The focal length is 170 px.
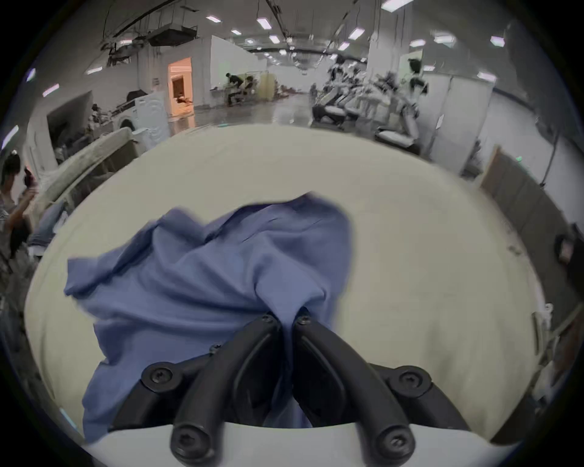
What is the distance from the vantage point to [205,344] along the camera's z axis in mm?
129

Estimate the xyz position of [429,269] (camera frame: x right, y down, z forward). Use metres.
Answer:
(0.235, 0.060, 0.231)

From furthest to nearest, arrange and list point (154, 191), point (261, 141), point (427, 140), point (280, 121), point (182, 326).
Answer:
point (280, 121)
point (427, 140)
point (261, 141)
point (154, 191)
point (182, 326)

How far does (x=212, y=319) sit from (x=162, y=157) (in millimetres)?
708

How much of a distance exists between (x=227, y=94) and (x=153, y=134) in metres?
5.013

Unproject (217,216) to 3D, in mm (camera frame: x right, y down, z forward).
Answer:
(-129, -32, 282)

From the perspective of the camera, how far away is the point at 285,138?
0.639 metres

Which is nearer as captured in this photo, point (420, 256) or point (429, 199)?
point (420, 256)

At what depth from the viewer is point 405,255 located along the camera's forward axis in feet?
0.818

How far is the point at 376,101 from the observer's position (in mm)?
2519

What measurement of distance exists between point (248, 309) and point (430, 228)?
39.5 centimetres

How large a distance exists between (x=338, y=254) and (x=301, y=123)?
392.9cm

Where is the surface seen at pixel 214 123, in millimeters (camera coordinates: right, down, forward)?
(-1930, -2760, 3431)

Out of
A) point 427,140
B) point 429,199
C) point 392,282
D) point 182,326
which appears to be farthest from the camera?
point 427,140

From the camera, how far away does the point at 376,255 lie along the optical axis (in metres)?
0.247

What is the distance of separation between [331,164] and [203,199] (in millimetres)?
360

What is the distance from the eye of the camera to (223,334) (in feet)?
0.447

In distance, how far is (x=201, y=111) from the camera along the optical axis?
16.349 feet

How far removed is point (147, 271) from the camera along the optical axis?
16.0 centimetres

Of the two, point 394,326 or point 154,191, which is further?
point 154,191

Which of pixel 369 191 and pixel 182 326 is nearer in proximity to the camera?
pixel 182 326

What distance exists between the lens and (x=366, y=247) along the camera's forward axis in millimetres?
255

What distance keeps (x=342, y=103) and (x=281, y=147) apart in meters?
4.727
